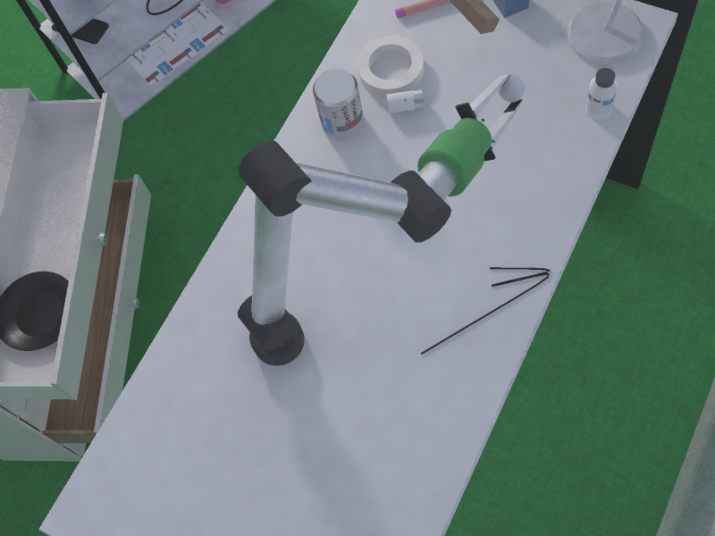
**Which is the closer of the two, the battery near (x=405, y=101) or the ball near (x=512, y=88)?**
The ball.

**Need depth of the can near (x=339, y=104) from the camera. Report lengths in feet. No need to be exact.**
~5 ft.

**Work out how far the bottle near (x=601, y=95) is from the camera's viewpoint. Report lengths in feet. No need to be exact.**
~5 ft.

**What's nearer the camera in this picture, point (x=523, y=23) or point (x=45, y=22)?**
Point (x=523, y=23).

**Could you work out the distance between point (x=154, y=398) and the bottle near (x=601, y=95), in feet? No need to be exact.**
~3 ft.

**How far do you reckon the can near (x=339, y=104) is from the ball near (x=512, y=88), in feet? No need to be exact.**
~1 ft.

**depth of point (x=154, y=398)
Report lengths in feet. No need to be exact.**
~5 ft.

